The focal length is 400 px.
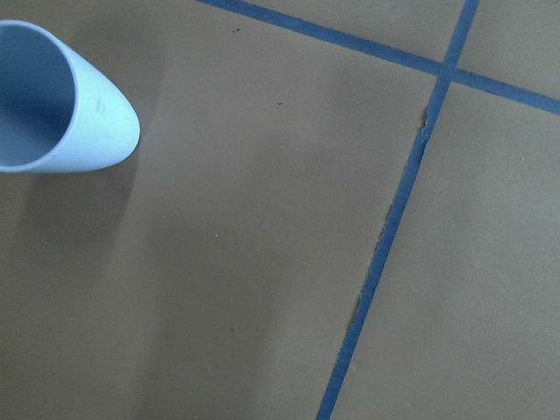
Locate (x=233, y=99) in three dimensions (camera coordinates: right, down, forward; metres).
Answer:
(-0.036, -0.083, 0.307)

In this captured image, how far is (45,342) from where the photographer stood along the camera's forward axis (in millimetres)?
320

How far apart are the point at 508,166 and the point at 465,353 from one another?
0.141 metres

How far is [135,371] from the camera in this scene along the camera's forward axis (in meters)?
0.316

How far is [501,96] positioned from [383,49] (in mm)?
93

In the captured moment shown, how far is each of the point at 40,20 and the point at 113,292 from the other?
0.222 metres

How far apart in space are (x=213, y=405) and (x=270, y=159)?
0.194 m

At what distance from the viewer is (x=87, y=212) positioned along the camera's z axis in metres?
0.316

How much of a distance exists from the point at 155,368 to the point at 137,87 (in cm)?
21.9

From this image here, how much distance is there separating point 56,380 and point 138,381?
6.7 centimetres

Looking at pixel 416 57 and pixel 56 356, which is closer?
pixel 416 57

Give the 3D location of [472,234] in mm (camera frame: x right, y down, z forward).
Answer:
(140, 19, 297)

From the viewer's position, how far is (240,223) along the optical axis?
308 mm

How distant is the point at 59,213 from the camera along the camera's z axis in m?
0.318

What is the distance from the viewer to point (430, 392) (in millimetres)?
301

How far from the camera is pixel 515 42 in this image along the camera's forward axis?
29.3 cm

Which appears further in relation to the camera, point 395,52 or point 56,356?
point 56,356

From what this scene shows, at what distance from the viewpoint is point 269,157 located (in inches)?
12.05

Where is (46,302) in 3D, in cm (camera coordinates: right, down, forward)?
(-18.5, 7.4, 31.9)

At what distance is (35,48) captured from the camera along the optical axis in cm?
23.0
